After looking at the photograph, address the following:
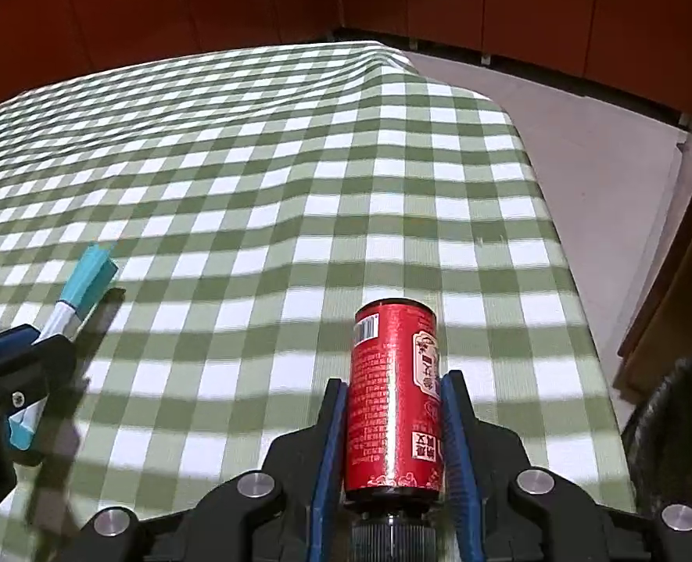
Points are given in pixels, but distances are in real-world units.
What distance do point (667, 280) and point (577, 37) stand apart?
1.166 m

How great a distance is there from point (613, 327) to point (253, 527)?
37.34 inches

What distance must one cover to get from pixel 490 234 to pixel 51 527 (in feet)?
0.663

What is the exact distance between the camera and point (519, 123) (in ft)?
4.442

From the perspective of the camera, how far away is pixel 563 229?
104.2 centimetres

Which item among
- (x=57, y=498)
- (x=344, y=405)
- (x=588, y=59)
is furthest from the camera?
(x=588, y=59)

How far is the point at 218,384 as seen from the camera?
0.525ft

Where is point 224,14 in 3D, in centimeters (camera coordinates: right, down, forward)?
(-42.4, -88.1, 139.6)

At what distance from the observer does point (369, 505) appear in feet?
0.314

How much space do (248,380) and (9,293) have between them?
6.21 inches

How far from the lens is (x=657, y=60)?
46.48 inches

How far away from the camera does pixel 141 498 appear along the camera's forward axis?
13.3 cm

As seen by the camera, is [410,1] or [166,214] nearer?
[166,214]

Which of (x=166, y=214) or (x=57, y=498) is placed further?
(x=166, y=214)

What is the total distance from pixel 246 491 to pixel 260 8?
176.6 cm

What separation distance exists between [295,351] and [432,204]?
9.2 centimetres

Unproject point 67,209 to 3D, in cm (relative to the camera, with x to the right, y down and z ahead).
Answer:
(-16.9, -4.2, 25.3)

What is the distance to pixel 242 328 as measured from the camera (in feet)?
0.570

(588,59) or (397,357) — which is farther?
(588,59)

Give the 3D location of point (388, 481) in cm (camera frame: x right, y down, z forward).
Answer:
(0.8, 4.1, 9.2)

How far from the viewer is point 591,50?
51.61 inches

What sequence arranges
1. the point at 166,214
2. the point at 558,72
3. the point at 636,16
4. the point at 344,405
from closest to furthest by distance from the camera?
the point at 344,405 < the point at 166,214 < the point at 636,16 < the point at 558,72

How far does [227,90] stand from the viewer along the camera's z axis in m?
0.370
